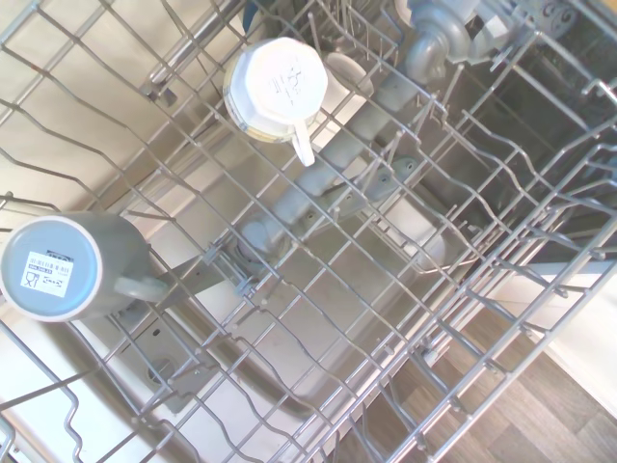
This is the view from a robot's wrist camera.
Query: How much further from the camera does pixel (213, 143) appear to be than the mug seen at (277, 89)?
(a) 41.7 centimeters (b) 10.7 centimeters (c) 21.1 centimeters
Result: a
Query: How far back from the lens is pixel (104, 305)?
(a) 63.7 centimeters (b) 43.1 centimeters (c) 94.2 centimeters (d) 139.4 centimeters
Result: b
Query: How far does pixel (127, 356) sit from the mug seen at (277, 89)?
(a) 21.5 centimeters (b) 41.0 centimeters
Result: b
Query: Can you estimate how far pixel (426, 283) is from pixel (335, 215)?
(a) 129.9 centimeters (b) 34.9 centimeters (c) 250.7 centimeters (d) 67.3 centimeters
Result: b
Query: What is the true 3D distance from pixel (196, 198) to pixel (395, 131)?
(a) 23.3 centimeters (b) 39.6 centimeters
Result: b
